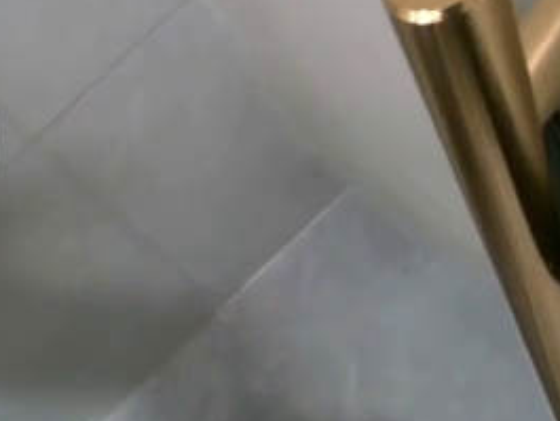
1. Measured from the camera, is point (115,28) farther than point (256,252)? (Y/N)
N
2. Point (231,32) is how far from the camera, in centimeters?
69.3 cm
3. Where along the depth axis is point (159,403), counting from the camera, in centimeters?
95.0 cm
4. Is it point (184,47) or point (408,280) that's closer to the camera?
Point (184,47)
